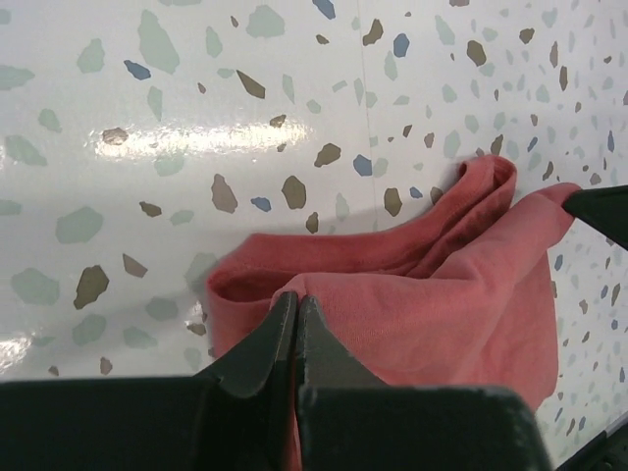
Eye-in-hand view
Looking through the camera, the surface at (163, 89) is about 7 inches away.
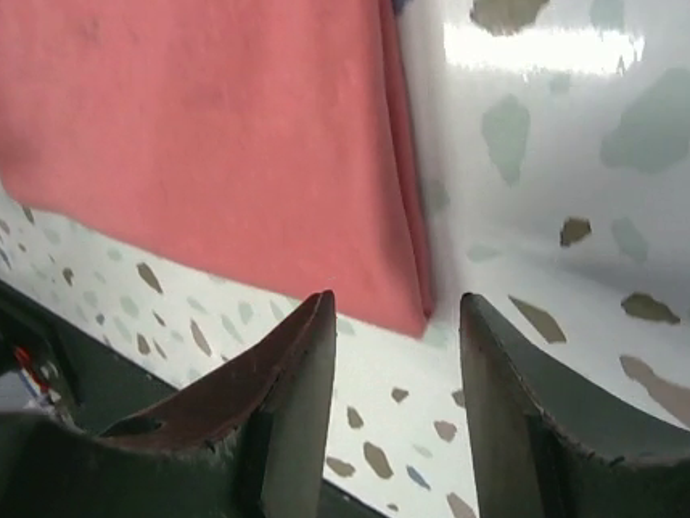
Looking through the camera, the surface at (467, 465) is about 9 inches away.
